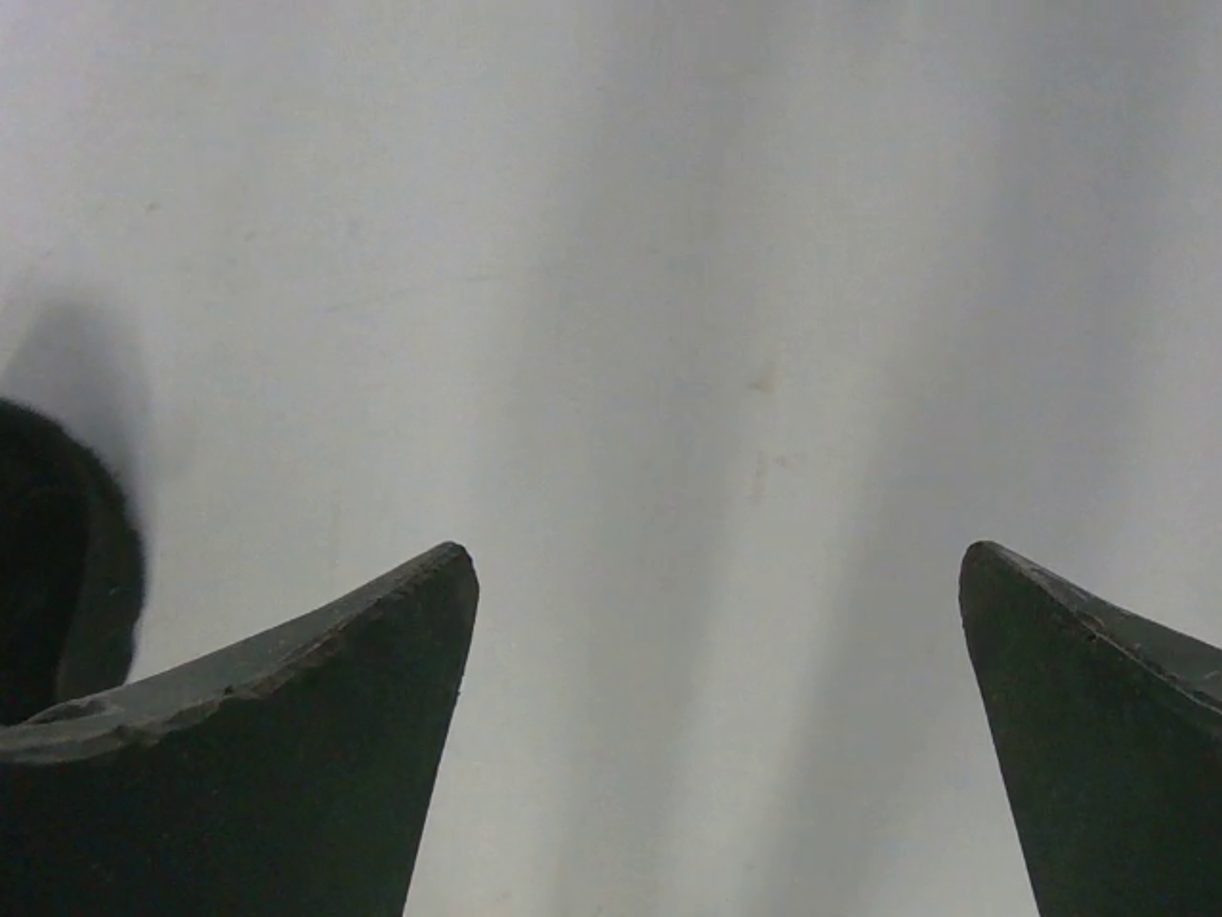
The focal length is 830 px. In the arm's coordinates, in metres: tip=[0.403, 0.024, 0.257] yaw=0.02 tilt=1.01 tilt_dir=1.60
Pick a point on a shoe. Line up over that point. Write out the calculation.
Shoe: pixel (21, 545)
Going straight down, the gripper lands at: (728, 563)
Error right in the picture ≈ -0.303 m
Error up in the picture ≈ 0.009 m
Picture right, in the arm's axes = (cos(yaw), sin(yaw)) = (cos(0.02), sin(0.02)) = (1.000, 0.020)
Picture up, in the arm's axes = (-sin(yaw), cos(yaw)) = (-0.020, 1.000)
Move = error right × picture right + error up × picture up = -0.303 × (1.000, 0.020) + 0.009 × (-0.020, 1.000) = (-0.303, 0.003) m
New position = tip + move = (0.403, 0.024) + (-0.303, 0.003) = (0.100, 0.027) m
Length of the move = √((-0.303)² + 0.003²) = 0.303 m
Already lined up (within 0.02 m)? 0.303 ≥ 0.02, so no
